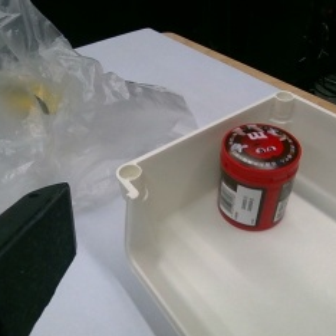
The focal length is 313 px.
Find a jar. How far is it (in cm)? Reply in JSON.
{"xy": [257, 175], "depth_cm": 24.2}
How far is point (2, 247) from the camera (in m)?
0.061
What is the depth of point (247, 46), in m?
1.605
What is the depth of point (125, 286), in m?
0.251
